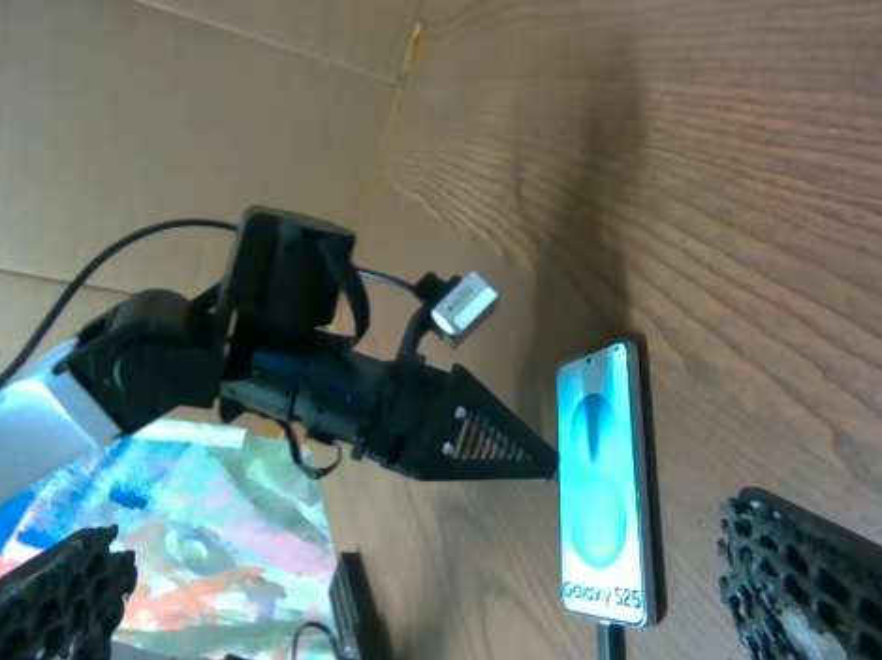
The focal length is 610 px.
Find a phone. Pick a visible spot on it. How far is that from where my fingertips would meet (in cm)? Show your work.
Where the fingertips would meet: at (397, 559), depth ~ 9.5 cm
Phone: at (606, 551), depth ~ 31.6 cm
Forward = object depth - fingertip depth = 31.6 - 9.5 = 22.1 cm
Right of the fingertips ~ 10.8 cm
Down from the fingertips ~ 7.8 cm
Distance = sqrt(forward**2 + right**2 + down**2) = sqrt(22.1**2 + 10.8**2 + 7.8**2) = 25.8 cm
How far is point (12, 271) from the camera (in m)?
0.838
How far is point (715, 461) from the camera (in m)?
0.274
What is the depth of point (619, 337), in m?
0.348
